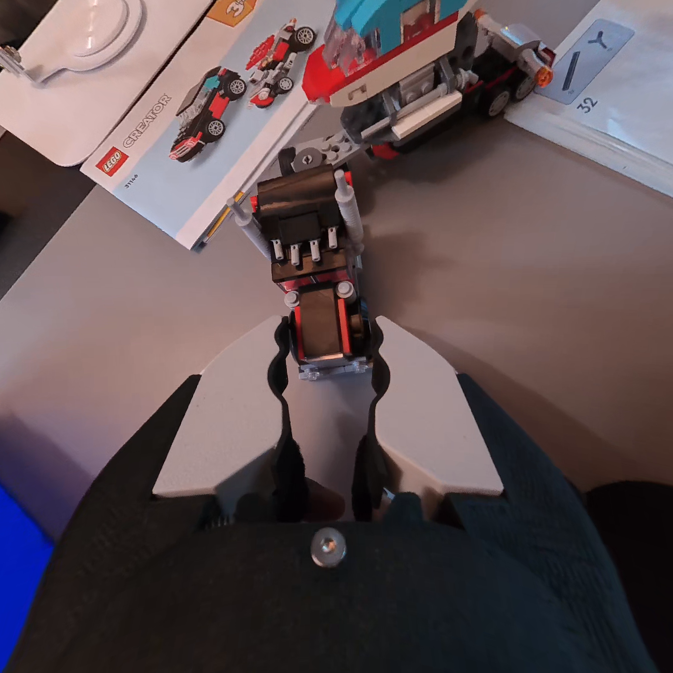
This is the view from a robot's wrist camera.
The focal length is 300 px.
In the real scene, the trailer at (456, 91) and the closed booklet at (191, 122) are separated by 0.183 metres, point to point.
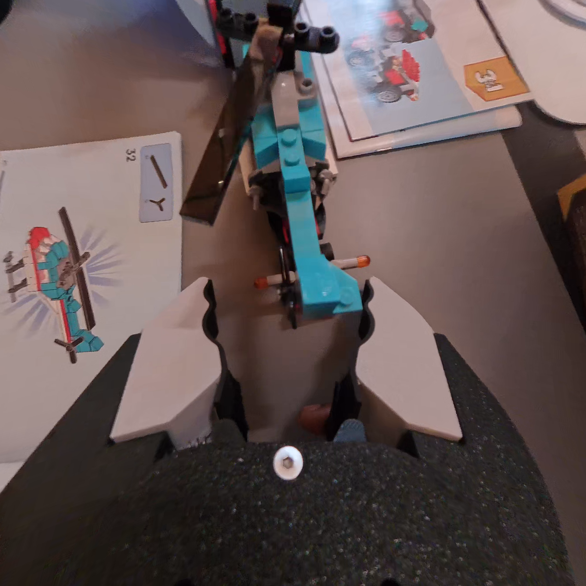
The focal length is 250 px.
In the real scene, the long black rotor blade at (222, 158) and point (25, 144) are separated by 0.217 metres, point to point.
